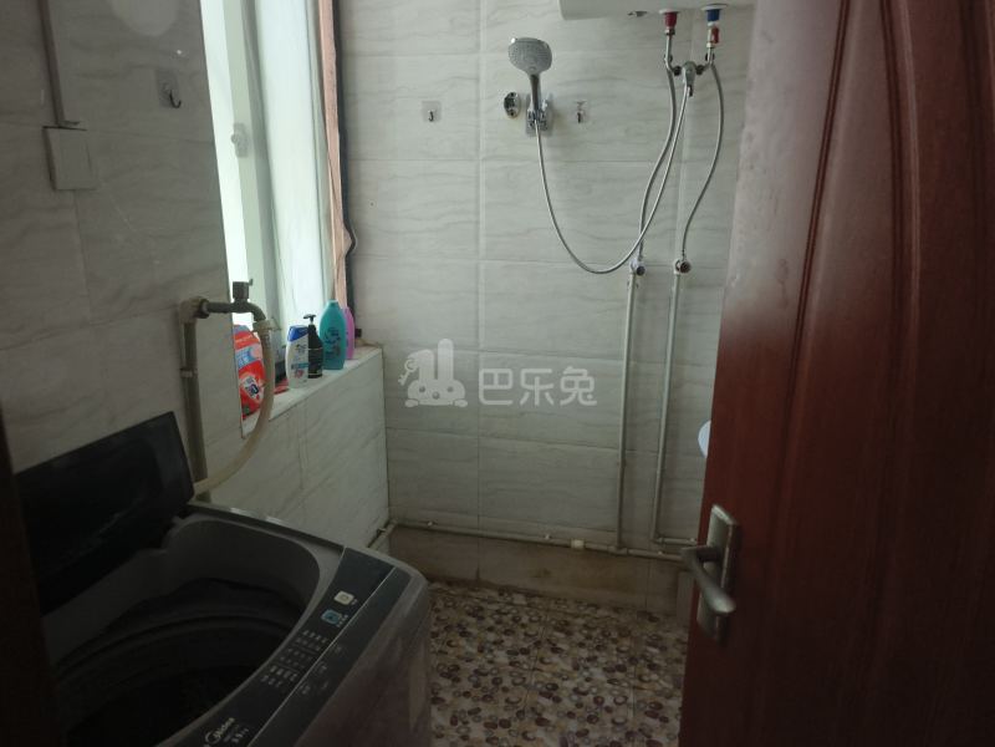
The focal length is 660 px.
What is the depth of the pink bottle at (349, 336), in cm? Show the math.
Edge pixels: (347, 305), (352, 359)
Physical size ≈ 17.6 cm
Apparent size = √((352 - 347)² + (359 - 305)²) = 54 px
Distance from the camera = focal length × physical size / apparent size = 660 × 17.6 / 54 = 215.1 cm
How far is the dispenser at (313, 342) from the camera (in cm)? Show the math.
Edge pixels: (312, 314), (316, 378)
Physical size ≈ 18.7 cm
Apparent size = √((316 - 312)² + (378 - 314)²) = 64 px
Distance from the camera = focal length × physical size / apparent size = 660 × 18.7 / 64 = 192.8 cm
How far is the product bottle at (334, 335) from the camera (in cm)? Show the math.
Edge pixels: (330, 300), (336, 370)
Physical size ≈ 21.3 cm
Apparent size = √((336 - 330)² + (370 - 300)²) = 70 px
Distance from the camera = focal length × physical size / apparent size = 660 × 21.3 / 70 = 200.8 cm
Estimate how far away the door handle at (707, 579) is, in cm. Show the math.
Edge pixels: (713, 505), (712, 638)
Physical size ≈ 17.7 cm
Apparent size = √((713 - 712)² + (638 - 505)²) = 133 px
Distance from the camera = focal length × physical size / apparent size = 660 × 17.7 / 133 = 87.8 cm
